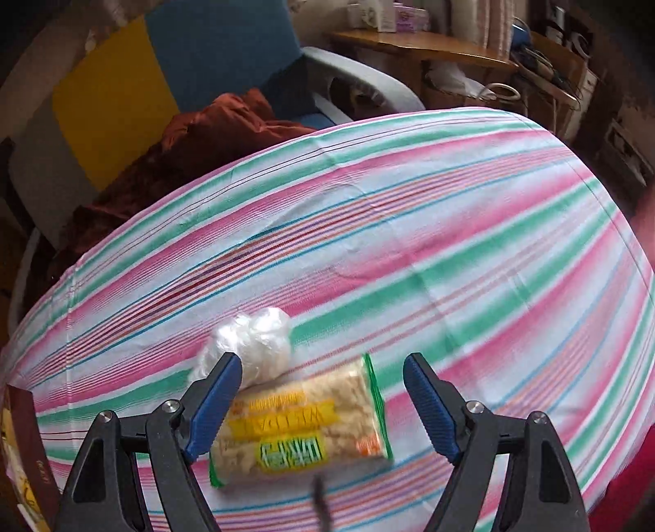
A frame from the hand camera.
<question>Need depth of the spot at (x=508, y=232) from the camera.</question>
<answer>16.4 cm</answer>
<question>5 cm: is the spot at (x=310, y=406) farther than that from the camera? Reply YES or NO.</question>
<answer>YES</answer>
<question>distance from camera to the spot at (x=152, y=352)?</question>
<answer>16.0 cm</answer>
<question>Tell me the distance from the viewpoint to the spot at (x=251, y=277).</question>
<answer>17.5 cm</answer>
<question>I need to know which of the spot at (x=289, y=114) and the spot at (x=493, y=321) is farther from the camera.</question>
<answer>The spot at (x=289, y=114)</answer>
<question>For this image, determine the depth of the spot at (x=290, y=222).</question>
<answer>19.2 cm</answer>
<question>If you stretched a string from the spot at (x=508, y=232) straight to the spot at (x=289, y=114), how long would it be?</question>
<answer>70.7 cm</answer>
